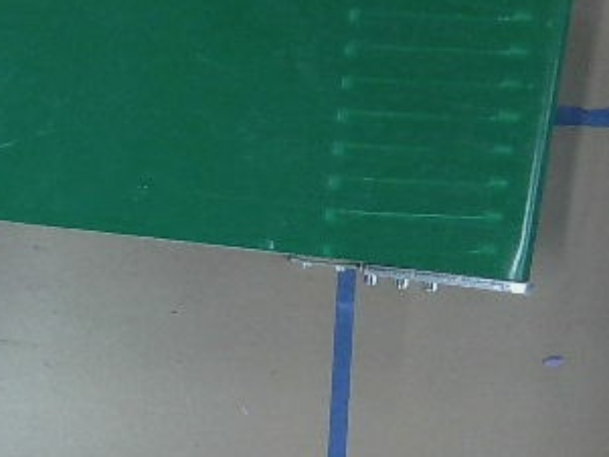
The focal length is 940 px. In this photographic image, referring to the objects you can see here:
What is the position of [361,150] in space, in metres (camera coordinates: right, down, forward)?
(0.026, -0.035, 0.439)

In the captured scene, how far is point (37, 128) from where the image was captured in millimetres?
428

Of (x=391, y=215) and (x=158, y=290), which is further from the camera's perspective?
(x=158, y=290)

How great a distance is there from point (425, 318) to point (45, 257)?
21.0cm

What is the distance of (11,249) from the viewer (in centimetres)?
49.7

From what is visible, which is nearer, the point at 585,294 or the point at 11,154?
the point at 11,154

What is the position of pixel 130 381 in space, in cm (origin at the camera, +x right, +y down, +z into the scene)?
(-9.6, 8.4, 50.5)

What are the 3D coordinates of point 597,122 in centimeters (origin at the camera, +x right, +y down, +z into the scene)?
(15.4, -5.5, 51.9)

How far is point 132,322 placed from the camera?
1.652ft

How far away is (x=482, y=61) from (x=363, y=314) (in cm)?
14.9

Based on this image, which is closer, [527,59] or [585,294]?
[527,59]

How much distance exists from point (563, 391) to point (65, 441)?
0.276 metres

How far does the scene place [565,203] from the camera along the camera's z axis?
519mm

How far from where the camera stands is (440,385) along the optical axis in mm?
518

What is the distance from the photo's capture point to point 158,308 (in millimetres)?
504

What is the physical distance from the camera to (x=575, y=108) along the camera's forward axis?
1.699ft

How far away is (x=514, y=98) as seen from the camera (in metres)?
0.444

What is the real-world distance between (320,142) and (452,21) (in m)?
0.080

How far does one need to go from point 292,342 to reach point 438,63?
6.60 inches

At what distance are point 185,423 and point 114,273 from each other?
0.092 m

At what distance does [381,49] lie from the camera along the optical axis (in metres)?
0.439
